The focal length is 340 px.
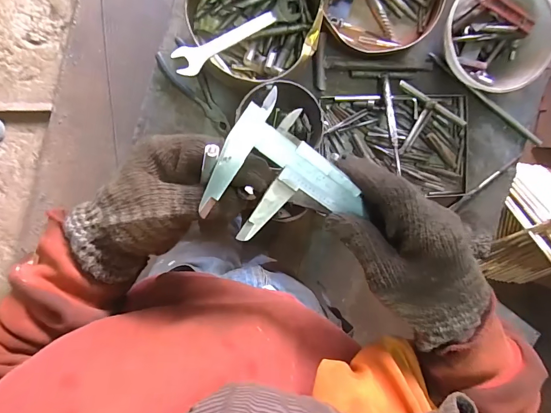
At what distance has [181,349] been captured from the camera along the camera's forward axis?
0.831 ft

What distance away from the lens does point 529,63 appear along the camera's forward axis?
507mm

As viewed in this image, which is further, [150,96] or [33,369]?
[150,96]

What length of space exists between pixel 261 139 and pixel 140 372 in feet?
0.583

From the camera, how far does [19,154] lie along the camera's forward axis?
3.894ft

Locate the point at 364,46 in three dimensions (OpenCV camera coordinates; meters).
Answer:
(0.142, -0.255, 0.539)

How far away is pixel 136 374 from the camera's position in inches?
8.91

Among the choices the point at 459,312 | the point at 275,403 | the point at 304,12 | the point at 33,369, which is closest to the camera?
the point at 275,403

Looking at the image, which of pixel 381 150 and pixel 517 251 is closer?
pixel 381 150

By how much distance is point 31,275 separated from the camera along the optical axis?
0.848 feet

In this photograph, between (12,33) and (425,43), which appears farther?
(12,33)

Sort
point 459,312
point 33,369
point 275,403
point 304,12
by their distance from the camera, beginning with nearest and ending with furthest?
point 275,403 → point 33,369 → point 459,312 → point 304,12

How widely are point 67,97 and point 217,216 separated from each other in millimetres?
1162

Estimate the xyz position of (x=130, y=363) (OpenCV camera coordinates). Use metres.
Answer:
(-0.098, 0.105, 0.236)

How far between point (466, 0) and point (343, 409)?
0.554 metres

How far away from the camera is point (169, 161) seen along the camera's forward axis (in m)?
0.268

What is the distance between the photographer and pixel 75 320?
26.2cm

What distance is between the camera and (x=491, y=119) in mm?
566

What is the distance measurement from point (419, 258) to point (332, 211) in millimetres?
73

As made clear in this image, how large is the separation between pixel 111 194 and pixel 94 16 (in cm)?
114.8

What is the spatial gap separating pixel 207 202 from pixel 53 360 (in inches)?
5.67

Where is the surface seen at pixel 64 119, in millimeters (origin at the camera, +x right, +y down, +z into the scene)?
(-724, -301, 1175)

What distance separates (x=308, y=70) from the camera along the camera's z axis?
1.750 ft
